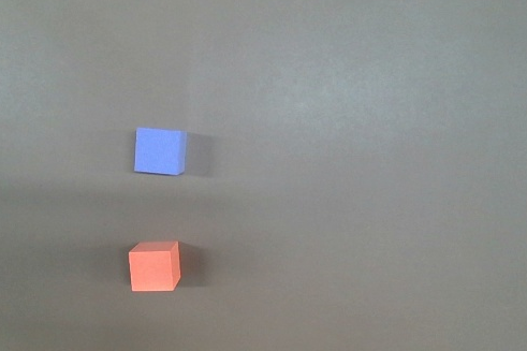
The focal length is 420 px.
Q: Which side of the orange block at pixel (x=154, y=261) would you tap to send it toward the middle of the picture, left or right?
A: Left.
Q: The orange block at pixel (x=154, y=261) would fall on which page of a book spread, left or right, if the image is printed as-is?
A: Left.
